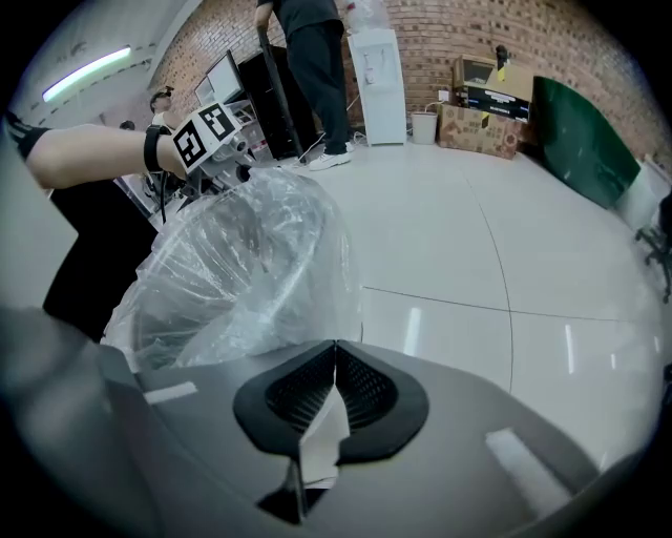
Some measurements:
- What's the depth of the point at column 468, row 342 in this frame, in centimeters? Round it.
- 26 cm from the camera.
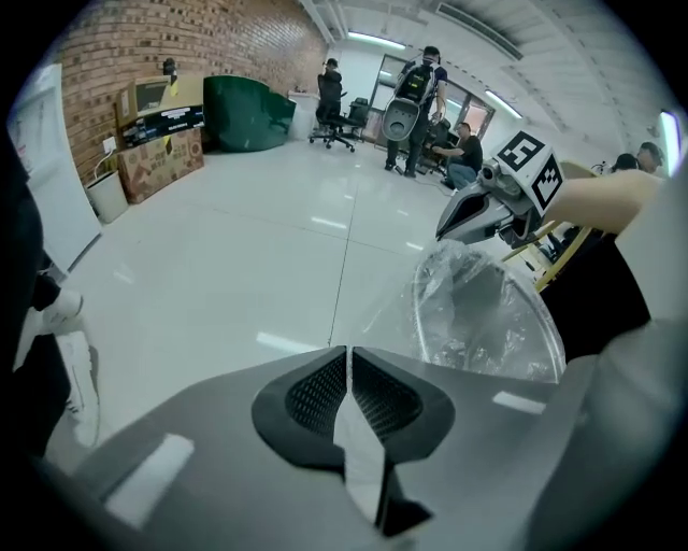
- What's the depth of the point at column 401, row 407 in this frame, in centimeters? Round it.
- 6 cm from the camera.
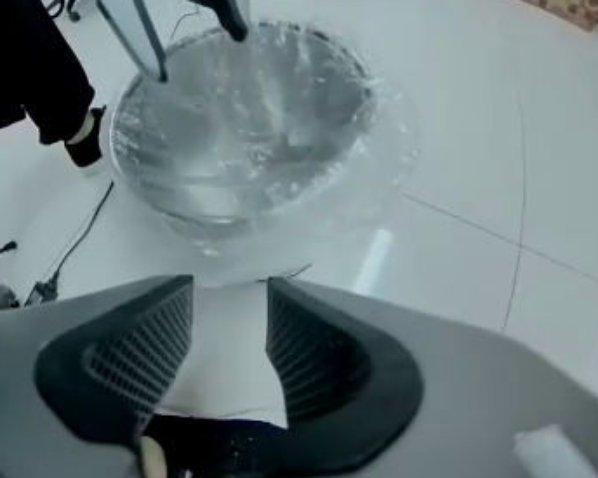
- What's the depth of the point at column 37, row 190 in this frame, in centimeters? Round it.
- 47 cm from the camera.
